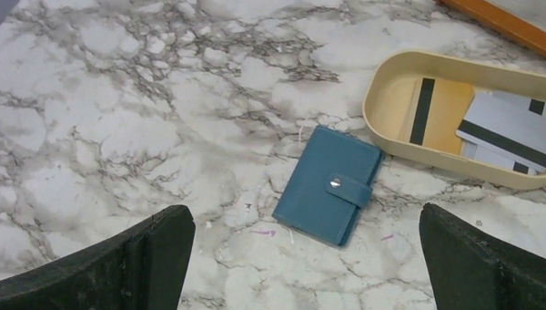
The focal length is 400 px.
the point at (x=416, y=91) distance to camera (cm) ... 40
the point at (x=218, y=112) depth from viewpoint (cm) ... 47
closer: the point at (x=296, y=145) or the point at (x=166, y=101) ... point at (x=296, y=145)
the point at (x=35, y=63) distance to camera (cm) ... 60
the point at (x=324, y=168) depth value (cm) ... 39
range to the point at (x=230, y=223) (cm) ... 41
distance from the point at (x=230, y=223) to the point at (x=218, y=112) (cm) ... 13
